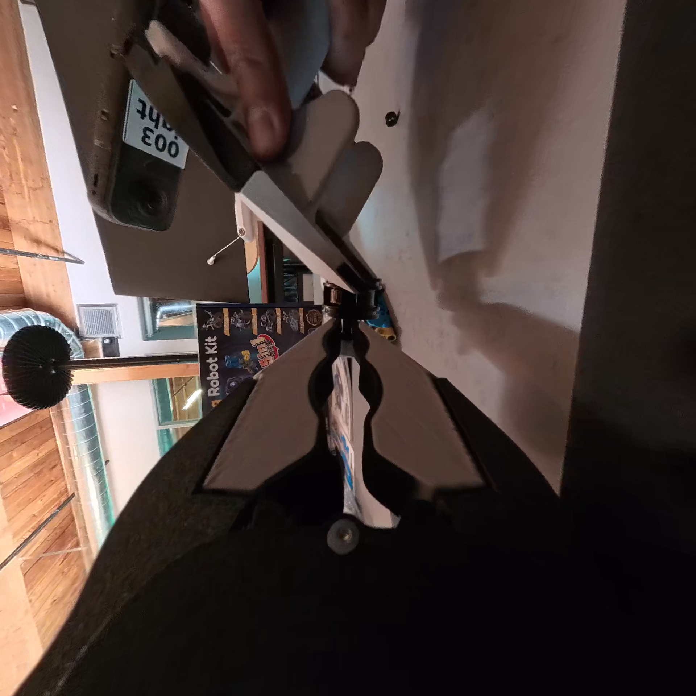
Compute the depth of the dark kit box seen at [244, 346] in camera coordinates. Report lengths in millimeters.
Around 519 millimeters.
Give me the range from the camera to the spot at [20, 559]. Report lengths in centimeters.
I'd estimate 293.5 centimeters.
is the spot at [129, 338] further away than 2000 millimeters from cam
yes
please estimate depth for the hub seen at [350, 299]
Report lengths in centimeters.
Approximately 13.8 centimeters.
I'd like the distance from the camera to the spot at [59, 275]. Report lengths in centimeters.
I'd say 322.4 centimeters.
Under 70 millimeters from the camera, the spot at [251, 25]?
no
